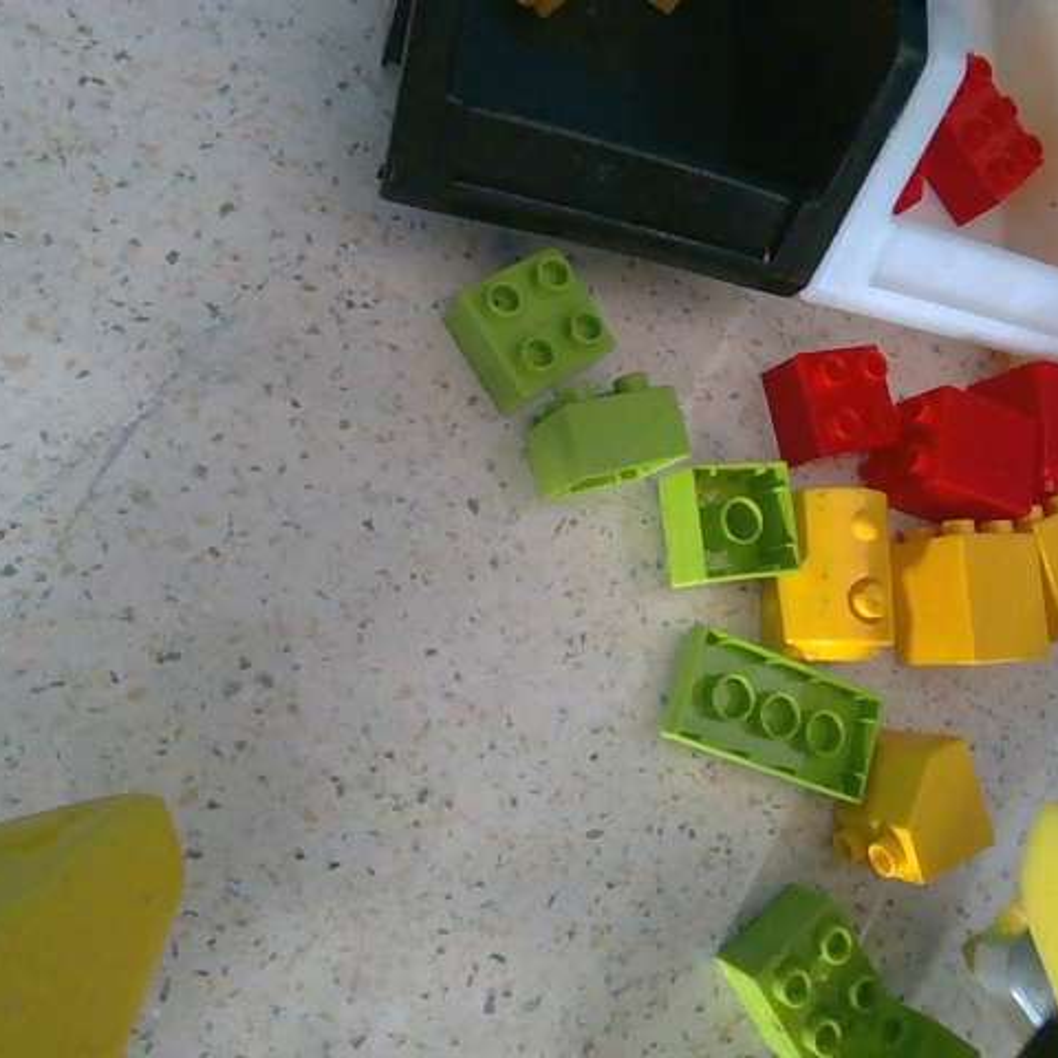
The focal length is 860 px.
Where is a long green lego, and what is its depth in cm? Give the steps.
Position in the image: (618, 435)
Opposite edges: (530, 452), (681, 414)
Apparent size = √((681 − 530)² + (452 − 414)²) = 156 px
True size ≈ 4.1 cm
Depth = focal length × true size / apparent size = 860 × 4.1 / 156 = 22.6 cm
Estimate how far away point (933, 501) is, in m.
0.266
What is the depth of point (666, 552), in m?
0.248
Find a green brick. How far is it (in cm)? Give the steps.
Position in the image: (530, 329)
Opposite edges: (471, 362), (585, 292)
Apparent size = √((585 − 471)² + (362 − 292)²) = 134 px
True size ≈ 3.5 cm
Depth = focal length × true size / apparent size = 860 × 3.5 / 134 = 22.5 cm
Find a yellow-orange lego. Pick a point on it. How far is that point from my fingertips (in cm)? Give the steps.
Where the fingertips would meet: at (597, 843), depth ≈ 9.3 cm
Yellow-orange lego: at (829, 611), depth ≈ 23.6 cm
Forward = object depth − fingertip depth = 23.6 − 9.3 = 14.3 cm
Right of the fingertips ≈ 6.6 cm
Down from the fingertips ≈ -1.1 cm
Total distance = √(forward² + right² + down²) = √(14.3² + 6.6² + (-1.1)²) = 15.8 cm
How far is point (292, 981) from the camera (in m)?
0.195
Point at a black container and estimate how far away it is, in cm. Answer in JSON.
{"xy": [706, 137], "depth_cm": 26.8}
